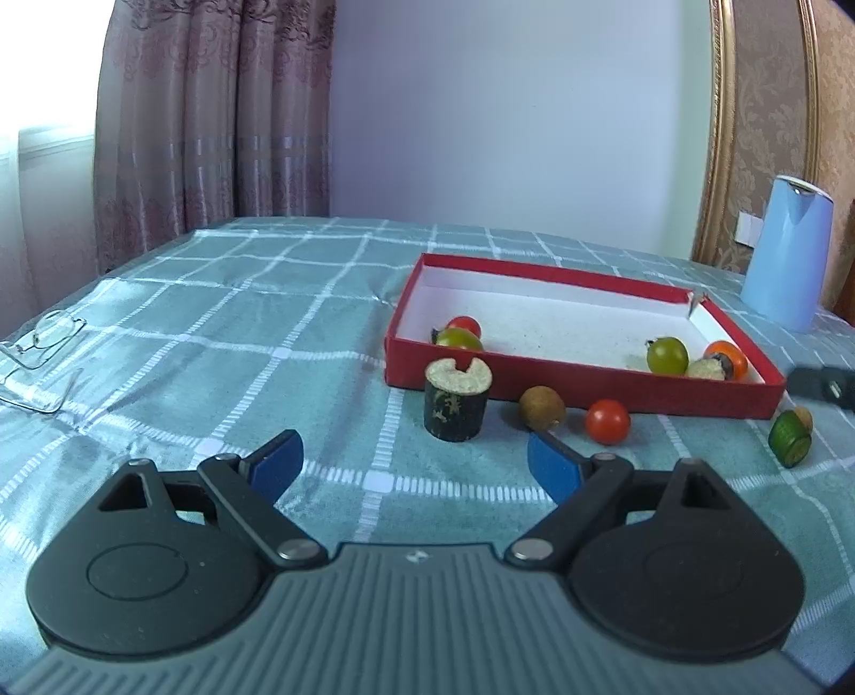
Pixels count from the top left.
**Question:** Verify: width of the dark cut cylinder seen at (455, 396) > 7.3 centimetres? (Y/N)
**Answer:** N

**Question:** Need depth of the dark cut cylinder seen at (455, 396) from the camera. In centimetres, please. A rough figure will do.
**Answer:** I'd say 20 centimetres.

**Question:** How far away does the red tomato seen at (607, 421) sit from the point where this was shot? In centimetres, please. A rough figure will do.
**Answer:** It's 20 centimetres away.

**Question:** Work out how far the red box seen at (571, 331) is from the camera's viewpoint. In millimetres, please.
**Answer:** 330 millimetres or so.

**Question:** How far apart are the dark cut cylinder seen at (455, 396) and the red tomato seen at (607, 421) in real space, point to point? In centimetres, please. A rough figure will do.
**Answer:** My estimate is 9 centimetres.

